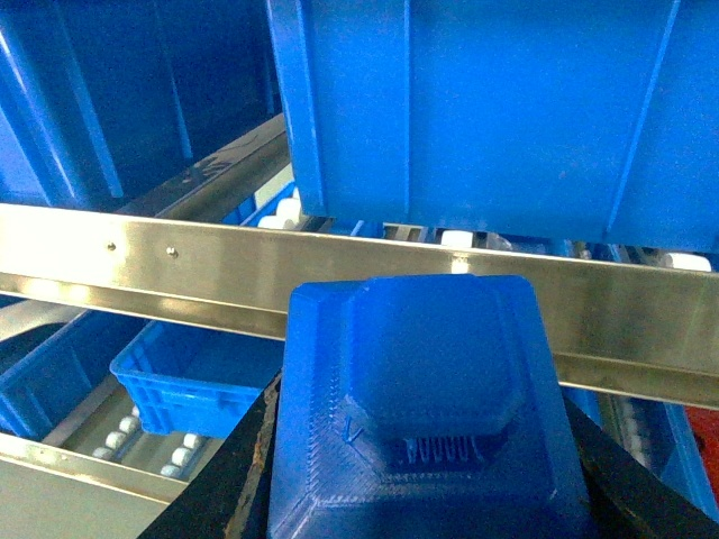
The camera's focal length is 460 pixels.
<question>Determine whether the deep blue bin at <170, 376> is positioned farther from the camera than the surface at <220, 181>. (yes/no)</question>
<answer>Yes.</answer>
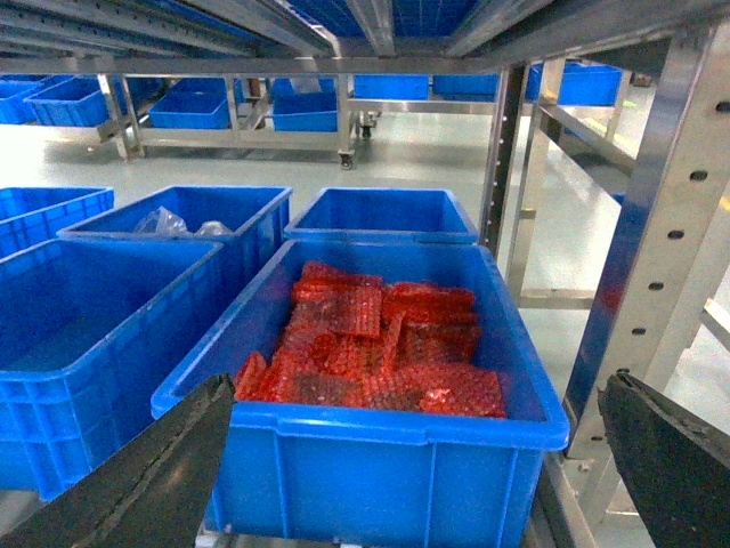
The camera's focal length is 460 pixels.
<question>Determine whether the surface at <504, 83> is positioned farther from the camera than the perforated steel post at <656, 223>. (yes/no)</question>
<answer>Yes.</answer>
